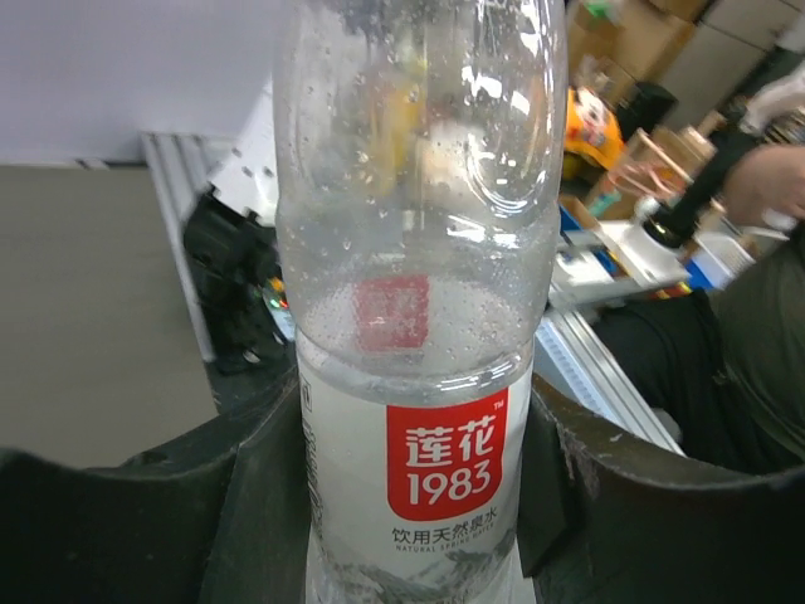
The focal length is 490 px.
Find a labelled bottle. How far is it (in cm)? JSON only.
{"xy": [420, 107], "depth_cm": 7.3}
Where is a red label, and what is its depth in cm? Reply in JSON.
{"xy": [445, 449], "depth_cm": 8.6}
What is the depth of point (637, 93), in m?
3.20
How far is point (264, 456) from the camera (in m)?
0.09
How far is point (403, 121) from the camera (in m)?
0.07
